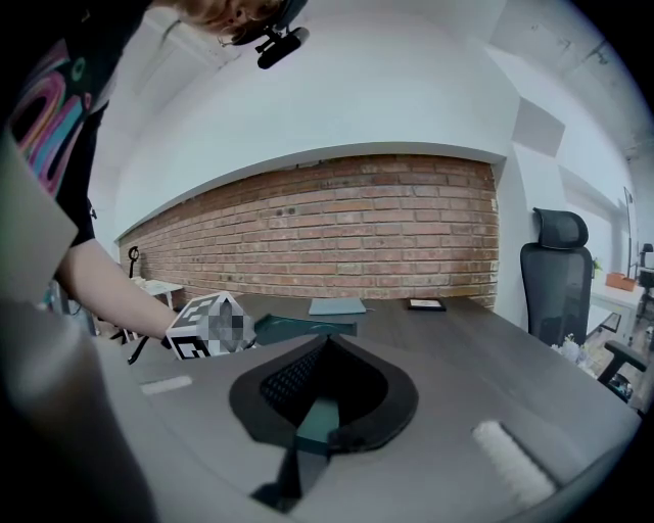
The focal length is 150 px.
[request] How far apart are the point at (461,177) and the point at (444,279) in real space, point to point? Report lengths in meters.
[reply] 0.501
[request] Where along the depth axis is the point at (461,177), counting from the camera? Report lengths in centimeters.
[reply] 55.2
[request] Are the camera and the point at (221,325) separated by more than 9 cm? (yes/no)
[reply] yes
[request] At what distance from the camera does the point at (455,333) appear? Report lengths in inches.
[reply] 13.8
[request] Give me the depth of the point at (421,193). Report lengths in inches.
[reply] 24.0
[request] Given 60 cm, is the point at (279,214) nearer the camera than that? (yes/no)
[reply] no
